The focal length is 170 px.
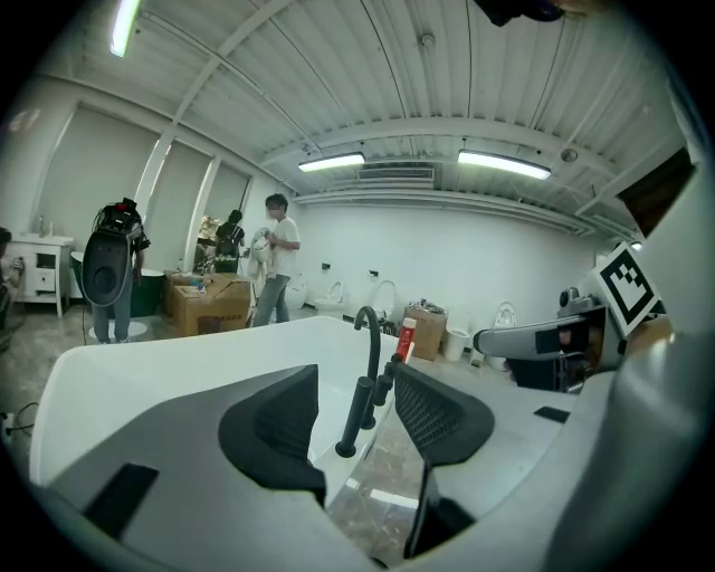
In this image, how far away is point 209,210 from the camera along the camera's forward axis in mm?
2648

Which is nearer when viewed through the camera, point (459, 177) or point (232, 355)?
point (232, 355)

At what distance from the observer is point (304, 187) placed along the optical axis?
4415 mm

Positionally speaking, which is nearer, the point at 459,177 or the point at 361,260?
the point at 459,177

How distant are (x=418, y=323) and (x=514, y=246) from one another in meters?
2.739

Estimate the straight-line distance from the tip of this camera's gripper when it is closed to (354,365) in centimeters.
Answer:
119.7

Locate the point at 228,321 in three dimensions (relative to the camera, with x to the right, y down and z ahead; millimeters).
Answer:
(-1695, 523, 1806)

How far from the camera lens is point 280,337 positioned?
1022mm

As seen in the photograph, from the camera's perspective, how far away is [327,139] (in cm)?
235.2

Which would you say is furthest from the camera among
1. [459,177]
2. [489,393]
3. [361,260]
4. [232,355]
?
[361,260]

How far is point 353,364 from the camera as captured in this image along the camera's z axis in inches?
45.87

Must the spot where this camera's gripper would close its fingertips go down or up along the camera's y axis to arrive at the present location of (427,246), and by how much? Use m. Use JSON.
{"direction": "up", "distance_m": 0.803}

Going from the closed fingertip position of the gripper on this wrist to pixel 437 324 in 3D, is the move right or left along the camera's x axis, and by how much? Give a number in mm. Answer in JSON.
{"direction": "right", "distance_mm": 1234}

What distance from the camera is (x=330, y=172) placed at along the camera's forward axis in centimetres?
363.0

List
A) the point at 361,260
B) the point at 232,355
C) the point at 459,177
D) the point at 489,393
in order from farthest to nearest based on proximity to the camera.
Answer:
the point at 361,260, the point at 459,177, the point at 489,393, the point at 232,355

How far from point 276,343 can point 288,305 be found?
3303 millimetres

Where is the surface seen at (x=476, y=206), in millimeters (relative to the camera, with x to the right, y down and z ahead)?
(2462, -1594, 3062)

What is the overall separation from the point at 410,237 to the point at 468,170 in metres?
1.839

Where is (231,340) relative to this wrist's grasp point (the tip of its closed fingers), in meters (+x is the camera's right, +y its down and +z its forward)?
(-0.671, 0.254, 0.607)

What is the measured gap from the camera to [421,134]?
1.906m

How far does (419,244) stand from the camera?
362.8cm

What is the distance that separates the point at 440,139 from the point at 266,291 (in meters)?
3.303

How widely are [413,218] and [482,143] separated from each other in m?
2.082

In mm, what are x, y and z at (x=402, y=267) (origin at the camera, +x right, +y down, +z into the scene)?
(923, -286, 3731)

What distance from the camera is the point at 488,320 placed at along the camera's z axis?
298.9cm

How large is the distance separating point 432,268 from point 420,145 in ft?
7.856
